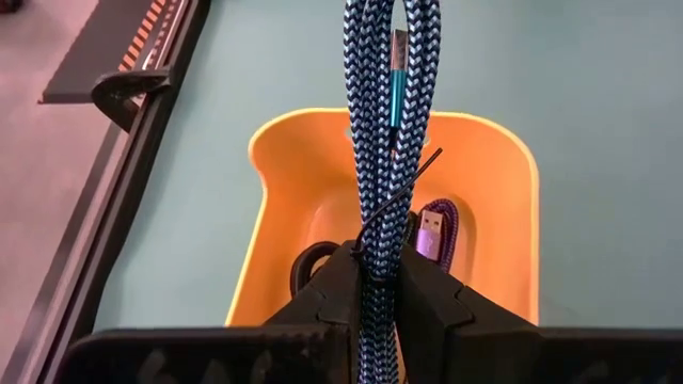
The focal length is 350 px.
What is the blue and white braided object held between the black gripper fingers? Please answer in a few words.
A bundled braided cable
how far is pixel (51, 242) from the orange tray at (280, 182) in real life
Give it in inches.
65.7 in
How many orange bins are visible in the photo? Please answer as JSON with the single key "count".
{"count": 1}
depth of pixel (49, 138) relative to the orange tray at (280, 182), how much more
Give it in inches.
56.2 in
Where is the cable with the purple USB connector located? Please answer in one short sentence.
It is inside the orange bin.
